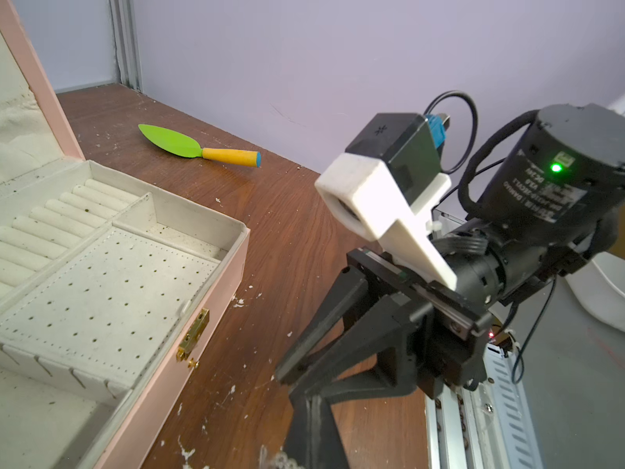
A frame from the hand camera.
distance from the surface at (391, 308) to the surface at (26, 387)? Answer in a sentence.
A straight line from the surface at (391, 308) to the surface at (26, 387) would be 24.7 centimetres long.
Is it more than 30 centimetres from the camera to the surface at (300, 194)? (yes/no)
yes
For this image, determine the depth of the surface at (391, 308). Answer in a sentence.
Looking through the camera, the surface at (391, 308) is about 14.7 centimetres away.
please estimate depth for the surface at (280, 90)
Answer in a sentence.
The photo places the surface at (280, 90) at a depth of 57.4 centimetres.
What's the distance to the surface at (77, 317) from the camera position? Answer in a sentence.
From where the picture was taken, the surface at (77, 317) is about 17.4 centimetres away.
whether the surface at (330, 357) is farther from the viewer than the surface at (165, 395)
(yes/no)
no
